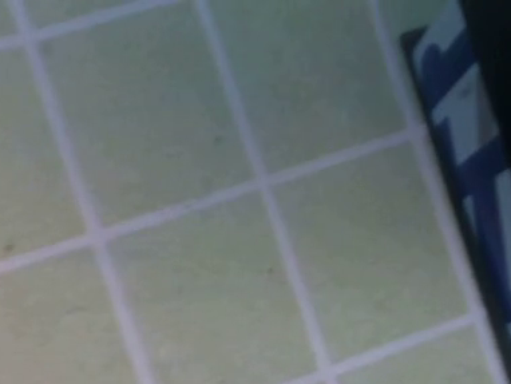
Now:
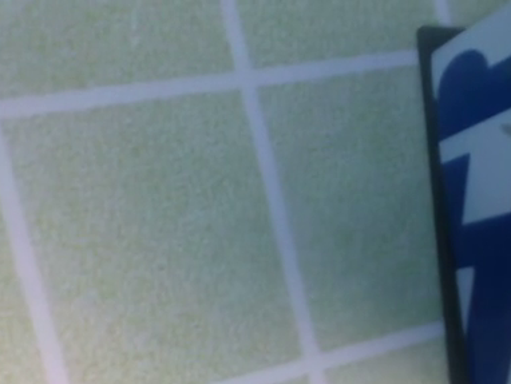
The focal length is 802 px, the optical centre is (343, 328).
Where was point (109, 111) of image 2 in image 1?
[327, 172]
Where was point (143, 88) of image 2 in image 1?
[346, 154]
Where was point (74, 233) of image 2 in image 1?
[316, 250]
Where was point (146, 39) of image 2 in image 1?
[344, 123]
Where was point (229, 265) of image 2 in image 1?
[411, 257]
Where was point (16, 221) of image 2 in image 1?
[283, 247]
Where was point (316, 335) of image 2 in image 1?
[474, 296]
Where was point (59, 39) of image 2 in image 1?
[294, 134]
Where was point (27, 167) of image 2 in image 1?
[285, 214]
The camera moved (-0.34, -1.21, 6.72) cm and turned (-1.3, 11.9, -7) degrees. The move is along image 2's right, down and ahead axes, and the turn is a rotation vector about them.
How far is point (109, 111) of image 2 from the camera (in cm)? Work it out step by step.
Match in image 1: (327, 172)
Lens distortion: small
With the camera's turn undone = (327, 172) rotated by (1.3, -11.9, 7) degrees = (178, 138)
Shift in x = 178 - 109 = 69 px
Pixels from centre = 178 - 343 = -165 px
Depth = (focal length * move right - pixels from centre * move ahead) / shift = (802 * (-0.34) - (-165) * 6.72) / 69 = (-272.68 - (-1108.8)) / 69 = 836.12 / 69 = 12.1 cm
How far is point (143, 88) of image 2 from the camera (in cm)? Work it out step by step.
Match in image 1: (346, 154)
Lens distortion: small
With the camera's turn undone = (346, 154) rotated by (1.3, -11.9, 7) degrees = (200, 123)
Shift in x = 200 - 143 = 57 px
Pixels from centre = 200 - 343 = -143 px
Depth = (focal length * move right - pixels from centre * move ahead) / shift = (802 * (-0.34) - (-143) * 6.72) / 57 = (-272.68 - (-960.96)) / 57 = 688.28 / 57 = 12.1 cm
